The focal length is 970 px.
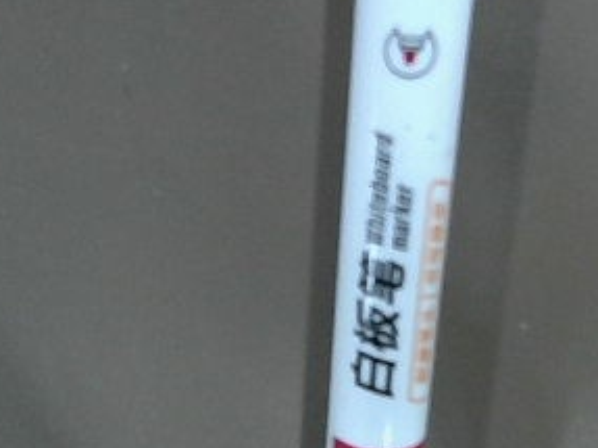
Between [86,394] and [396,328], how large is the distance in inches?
2.19

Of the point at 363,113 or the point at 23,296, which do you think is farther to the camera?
the point at 23,296

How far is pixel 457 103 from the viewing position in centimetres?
12.8

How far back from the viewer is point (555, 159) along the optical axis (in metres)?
0.142

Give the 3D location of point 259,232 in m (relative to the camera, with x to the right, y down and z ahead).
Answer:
(-0.006, 0.001, 0.148)

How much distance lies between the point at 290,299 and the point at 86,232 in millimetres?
33

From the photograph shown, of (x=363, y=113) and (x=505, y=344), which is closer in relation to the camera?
(x=363, y=113)

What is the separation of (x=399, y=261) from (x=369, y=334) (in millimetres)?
12

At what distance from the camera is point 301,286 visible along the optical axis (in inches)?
5.92

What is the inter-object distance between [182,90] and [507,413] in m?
0.072

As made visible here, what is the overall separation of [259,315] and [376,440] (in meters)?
0.027

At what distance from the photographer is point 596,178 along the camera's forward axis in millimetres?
142

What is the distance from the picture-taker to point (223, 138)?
14.4 centimetres

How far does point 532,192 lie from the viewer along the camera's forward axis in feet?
0.471

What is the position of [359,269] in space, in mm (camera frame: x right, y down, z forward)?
(8, 6, 134)

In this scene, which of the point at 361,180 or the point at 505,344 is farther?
the point at 505,344

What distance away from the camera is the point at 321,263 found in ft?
0.489

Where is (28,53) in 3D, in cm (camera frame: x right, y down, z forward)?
(-4.0, -2.5, 14.2)

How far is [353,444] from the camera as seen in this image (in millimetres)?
143

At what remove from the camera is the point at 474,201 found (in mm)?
145
